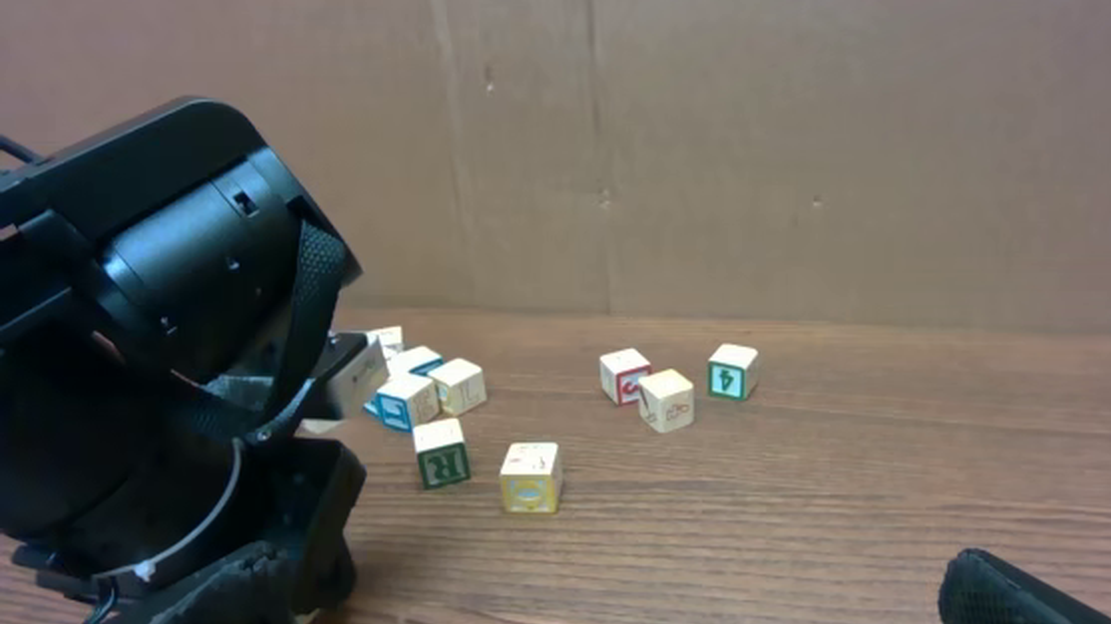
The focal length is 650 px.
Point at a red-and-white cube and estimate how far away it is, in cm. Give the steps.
Position in the image: (623, 365)
Edges: (626, 349), (626, 403)
Span in pixels = 403 - 349 = 54 px
Real span ≈ 4.1 cm
Depth = focal length × real span / span in pixels = 650 × 4.1 / 54 = 49.4 cm
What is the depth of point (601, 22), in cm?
53.9
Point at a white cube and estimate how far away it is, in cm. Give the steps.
Position in the image: (405, 395)
Edges: (377, 409), (435, 398)
Span in pixels = √((435 - 377)² + (409 - 398)²) = 59 px
Real span ≈ 4.5 cm
Depth = focal length × real span / span in pixels = 650 × 4.5 / 59 = 49.6 cm
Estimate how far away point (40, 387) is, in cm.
17.2
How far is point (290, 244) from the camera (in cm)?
19.9
